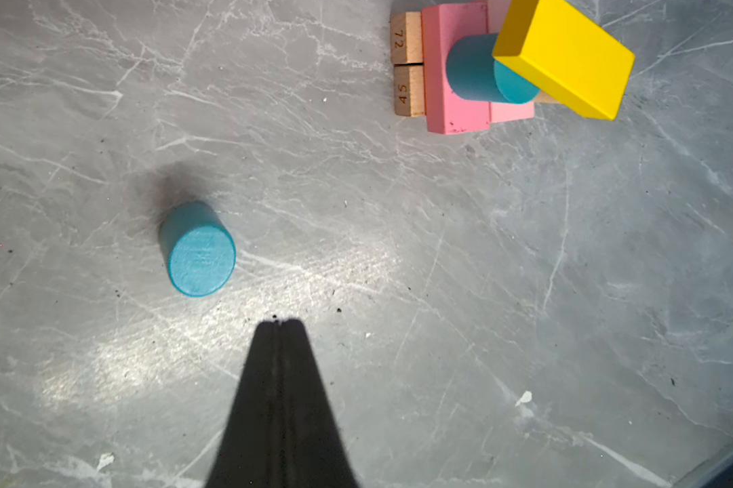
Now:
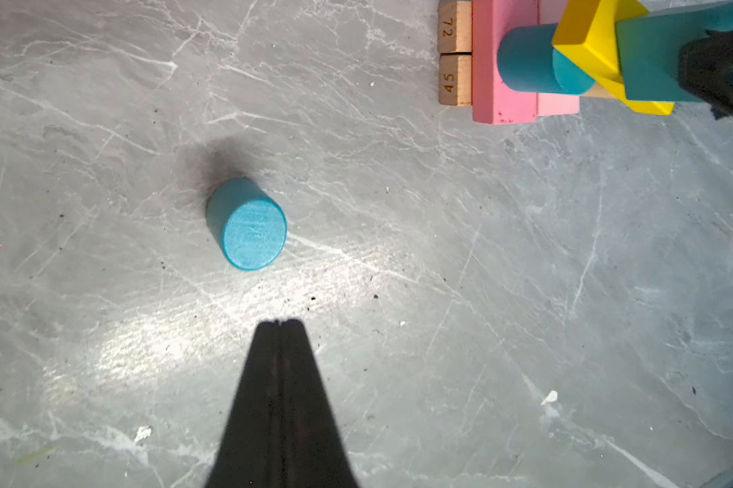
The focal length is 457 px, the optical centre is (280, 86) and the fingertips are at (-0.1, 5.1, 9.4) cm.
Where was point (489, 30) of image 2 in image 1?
[437, 41]
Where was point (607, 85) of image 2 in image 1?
[552, 92]
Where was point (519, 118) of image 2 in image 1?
[472, 126]
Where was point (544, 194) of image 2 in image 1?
[509, 197]
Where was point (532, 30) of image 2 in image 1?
[480, 39]
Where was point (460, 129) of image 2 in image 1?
[417, 139]
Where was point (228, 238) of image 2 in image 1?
[175, 266]
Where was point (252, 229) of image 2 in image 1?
[198, 255]
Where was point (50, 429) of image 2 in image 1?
[9, 462]
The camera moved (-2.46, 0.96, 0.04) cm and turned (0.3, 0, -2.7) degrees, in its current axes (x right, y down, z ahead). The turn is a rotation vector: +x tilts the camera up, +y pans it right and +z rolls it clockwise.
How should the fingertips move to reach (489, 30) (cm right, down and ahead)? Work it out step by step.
Same point in image 1: (437, 41)
Lens distortion: small
Without the rotation = (437, 41) rotated by (-0.3, 0, 2.7) degrees = (439, 51)
Parallax in x = 439 − 489 = -50 px
Pixels from centre = 439 − 280 = 159 px
Depth = (focal length × move right − pixels from centre × move ahead) ÷ parallax = (457 × (-2.46) − 159 × 0.04) ÷ (-50) = (-1124.22 − 6.36) ÷ (-50) = -1130.58 ÷ (-50) = 22.6 cm
Right of the camera ≈ 10.4 cm
Down from the camera ≈ -2.6 cm
From the fingertips = (right, down, depth) − fingertips = (10.4, -2.6, 22.6) − (-0.1, 5.1, 9.4) = (10.5, -7.7, 13.2) cm
Between the fingers? no
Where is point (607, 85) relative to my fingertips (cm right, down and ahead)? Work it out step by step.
Same point in image 1: (552, 92)
Lens distortion: small
Without the rotation = (552, 92) rotated by (-0.3, 0, 2.7) degrees = (551, 107)
Parallax in x = 551 − 607 = -56 px
Pixels from centre = 551 − 280 = 271 px
Depth = (focal length × move right − pixels from centre × move ahead) ÷ parallax = (457 × (-2.46) − 271 × 0.04) ÷ (-56) = (-1124.22 − 10.84) ÷ (-56) = -1135.06 ÷ (-56) = 20.3 cm
Right of the camera = (x − centre x) × depth ÷ focal length = (607 − 280) × 20.3 ÷ 457 = 14.5 cm
Down from the camera = (y − centre y) × depth ÷ focal length = (85 − 86) × 20.3 ÷ 457 = 0.0 cm
From the fingertips = (right, down, depth) − fingertips = (14.5, 0.0, 20.3) − (-0.1, 5.1, 9.4) = (14.6, -5.1, 10.9) cm
Between the fingers? no
